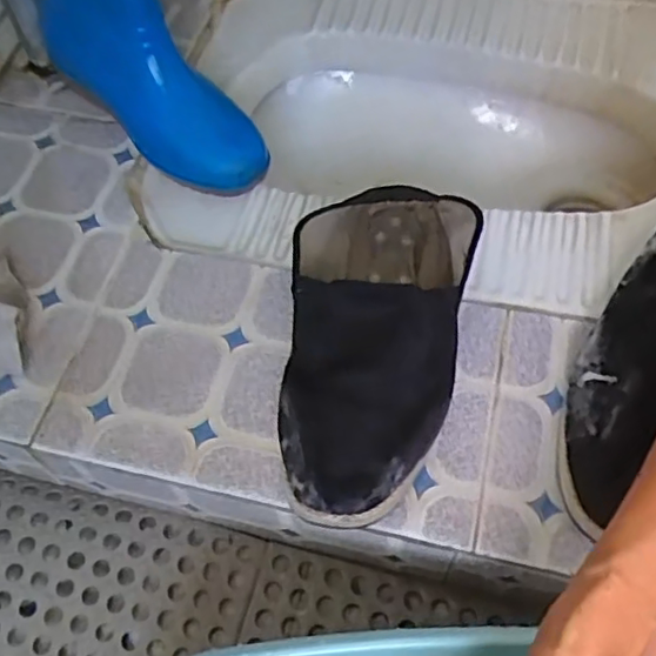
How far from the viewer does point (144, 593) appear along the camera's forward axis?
52.6 cm

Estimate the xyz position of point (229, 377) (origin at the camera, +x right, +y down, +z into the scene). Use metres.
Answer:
(-0.071, 0.036, 0.511)

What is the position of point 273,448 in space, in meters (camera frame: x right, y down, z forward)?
(-0.037, 0.081, 0.478)

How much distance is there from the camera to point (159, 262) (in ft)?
1.863

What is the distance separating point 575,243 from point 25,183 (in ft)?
1.546

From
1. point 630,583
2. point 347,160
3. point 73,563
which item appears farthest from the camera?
point 347,160

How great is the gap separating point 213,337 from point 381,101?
36.3 cm

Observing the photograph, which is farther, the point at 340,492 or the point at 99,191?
the point at 99,191

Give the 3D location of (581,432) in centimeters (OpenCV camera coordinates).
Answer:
(15.6, 6.4, 44.1)

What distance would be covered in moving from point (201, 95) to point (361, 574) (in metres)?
0.413

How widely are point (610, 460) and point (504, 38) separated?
1.458 ft

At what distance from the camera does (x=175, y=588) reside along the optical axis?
53.1 centimetres

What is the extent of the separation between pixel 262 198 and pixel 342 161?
0.184 m

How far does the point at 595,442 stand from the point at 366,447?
0.139 metres

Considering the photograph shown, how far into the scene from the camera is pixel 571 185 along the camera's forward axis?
0.743 meters

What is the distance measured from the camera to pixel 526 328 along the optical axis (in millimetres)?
515

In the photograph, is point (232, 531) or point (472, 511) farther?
point (232, 531)

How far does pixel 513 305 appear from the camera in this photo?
0.526m

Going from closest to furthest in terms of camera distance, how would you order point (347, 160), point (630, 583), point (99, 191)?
point (630, 583) < point (99, 191) < point (347, 160)

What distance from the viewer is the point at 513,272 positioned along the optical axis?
0.547 m

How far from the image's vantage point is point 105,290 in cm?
56.0

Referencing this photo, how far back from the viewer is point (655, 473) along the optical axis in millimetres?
325
